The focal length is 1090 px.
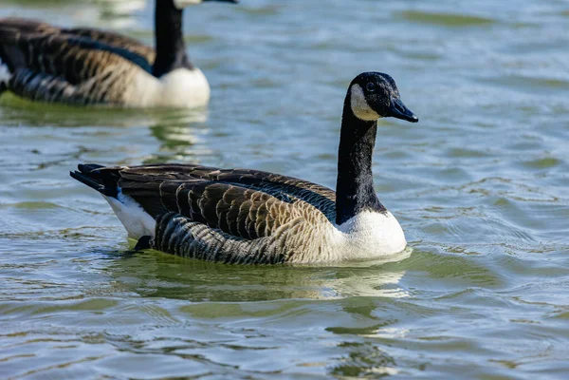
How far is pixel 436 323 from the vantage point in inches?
352

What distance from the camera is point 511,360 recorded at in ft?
26.9

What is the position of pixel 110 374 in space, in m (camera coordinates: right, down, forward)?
(-1.25, 1.33, 7.83)

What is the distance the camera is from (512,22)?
840 inches

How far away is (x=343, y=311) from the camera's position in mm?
9203

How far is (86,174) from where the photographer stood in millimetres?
11305

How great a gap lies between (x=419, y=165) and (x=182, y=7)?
5.29 metres

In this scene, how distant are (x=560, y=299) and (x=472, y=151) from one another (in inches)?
214

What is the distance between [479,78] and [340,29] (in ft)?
13.0

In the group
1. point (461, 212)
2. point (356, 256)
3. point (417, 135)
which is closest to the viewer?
point (356, 256)

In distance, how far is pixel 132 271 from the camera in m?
10.4

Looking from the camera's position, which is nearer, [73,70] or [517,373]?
[517,373]

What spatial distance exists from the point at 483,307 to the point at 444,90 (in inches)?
342

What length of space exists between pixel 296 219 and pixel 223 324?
5.43 feet

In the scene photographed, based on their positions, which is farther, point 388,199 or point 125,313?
point 388,199

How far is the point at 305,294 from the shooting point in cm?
959

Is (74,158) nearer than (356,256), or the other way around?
(356,256)

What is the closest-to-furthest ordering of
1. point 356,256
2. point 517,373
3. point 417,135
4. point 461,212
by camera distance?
point 517,373
point 356,256
point 461,212
point 417,135

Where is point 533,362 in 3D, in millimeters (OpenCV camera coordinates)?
(1869, 1292, 8172)

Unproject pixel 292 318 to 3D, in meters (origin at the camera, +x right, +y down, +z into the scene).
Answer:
(0.07, 1.07, 9.02)

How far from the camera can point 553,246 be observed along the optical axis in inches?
436

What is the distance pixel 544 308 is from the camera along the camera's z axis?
930cm

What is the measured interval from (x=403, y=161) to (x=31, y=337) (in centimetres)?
708
